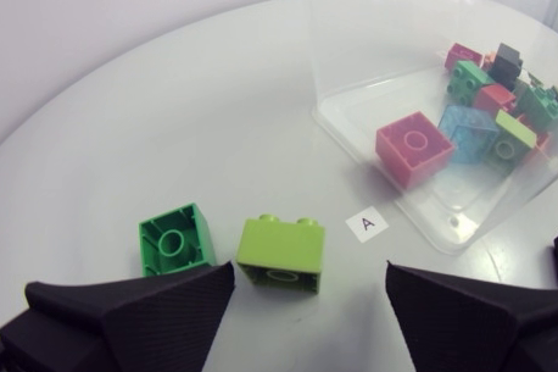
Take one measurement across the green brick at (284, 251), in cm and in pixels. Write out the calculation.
True size ≈ 3.1 cm
Endpoints: (239, 246), (322, 256)
Size in pixels = √((322 - 239)² + (256 - 246)²) = 84 px
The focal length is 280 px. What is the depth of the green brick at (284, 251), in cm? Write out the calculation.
Distance from the camera = focal length · true size / size in pixels = 280 · 3.1 / 84 = 10.3 cm
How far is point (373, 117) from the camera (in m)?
0.183
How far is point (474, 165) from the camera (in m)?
0.159
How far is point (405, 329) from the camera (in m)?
0.084
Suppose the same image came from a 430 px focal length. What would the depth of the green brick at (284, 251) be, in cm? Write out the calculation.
Distance from the camera = focal length · true size / size in pixels = 430 · 3.1 / 84 = 15.9 cm
